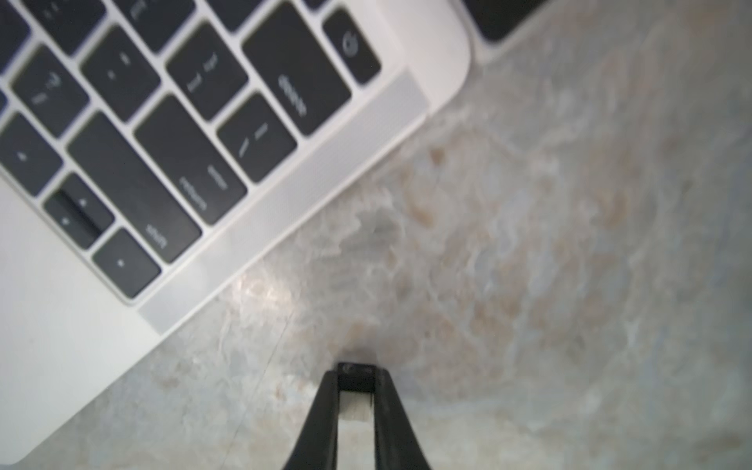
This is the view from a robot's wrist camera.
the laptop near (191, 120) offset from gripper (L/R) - 0.05 meters left
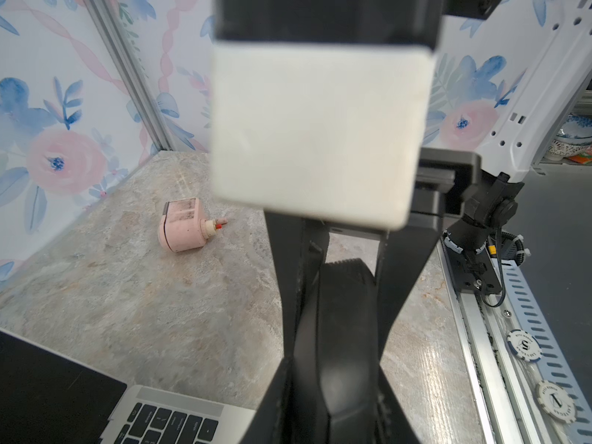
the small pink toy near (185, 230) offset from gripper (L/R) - 0.24 meters left
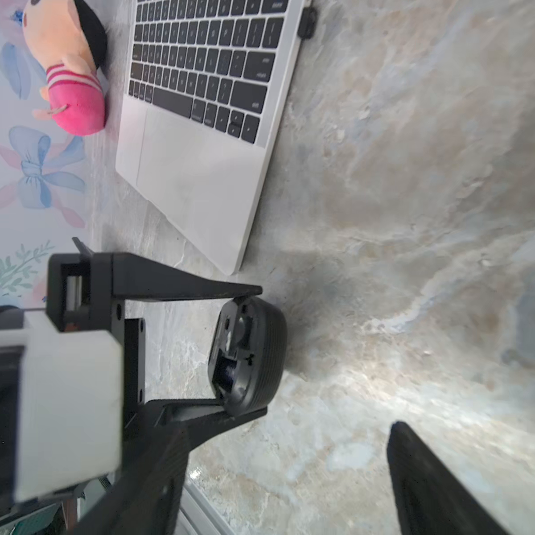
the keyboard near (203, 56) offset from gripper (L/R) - 0.08 meters left
